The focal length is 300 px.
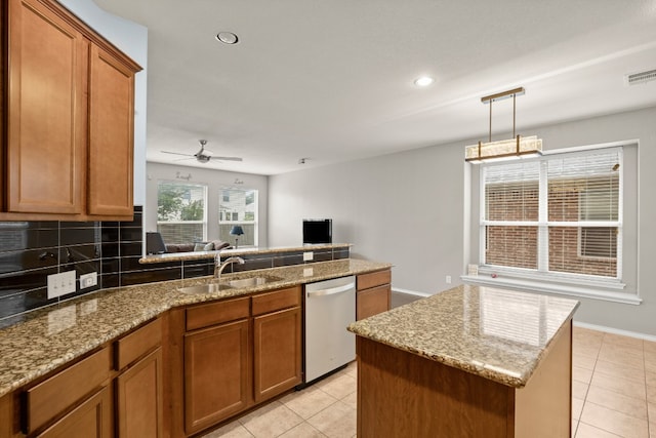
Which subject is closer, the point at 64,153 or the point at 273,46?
the point at 64,153

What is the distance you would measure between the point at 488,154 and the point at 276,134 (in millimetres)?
3206

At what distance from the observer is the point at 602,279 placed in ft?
12.9

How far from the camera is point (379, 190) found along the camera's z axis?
6.18 m

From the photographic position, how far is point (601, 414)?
221 centimetres

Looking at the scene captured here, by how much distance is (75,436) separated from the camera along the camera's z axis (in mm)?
1146

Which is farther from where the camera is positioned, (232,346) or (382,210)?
(382,210)

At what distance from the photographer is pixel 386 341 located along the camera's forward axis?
1237 millimetres

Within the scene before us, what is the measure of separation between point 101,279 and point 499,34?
3.18 m

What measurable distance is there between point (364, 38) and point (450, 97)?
1.49 m

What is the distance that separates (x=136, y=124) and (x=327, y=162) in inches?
200

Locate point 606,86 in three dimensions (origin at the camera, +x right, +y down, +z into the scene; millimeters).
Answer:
(2648, -1258, 2885)

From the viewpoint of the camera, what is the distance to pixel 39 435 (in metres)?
1.00

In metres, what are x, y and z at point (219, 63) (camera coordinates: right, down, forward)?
(-0.90, -1.30, 2.54)

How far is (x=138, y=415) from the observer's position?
1.50 meters

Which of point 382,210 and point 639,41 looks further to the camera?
point 382,210

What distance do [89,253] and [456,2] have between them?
9.01 feet

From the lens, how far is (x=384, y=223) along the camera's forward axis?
6.06 meters

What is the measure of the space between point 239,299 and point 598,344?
398 centimetres

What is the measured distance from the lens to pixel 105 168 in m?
1.64

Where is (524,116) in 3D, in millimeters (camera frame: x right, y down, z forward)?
(2432, -1270, 3756)

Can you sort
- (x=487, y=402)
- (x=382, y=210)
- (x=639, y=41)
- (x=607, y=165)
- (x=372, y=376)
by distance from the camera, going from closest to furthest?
1. (x=487, y=402)
2. (x=372, y=376)
3. (x=639, y=41)
4. (x=607, y=165)
5. (x=382, y=210)

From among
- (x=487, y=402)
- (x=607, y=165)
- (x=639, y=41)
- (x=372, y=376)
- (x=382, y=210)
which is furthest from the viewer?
(x=382, y=210)
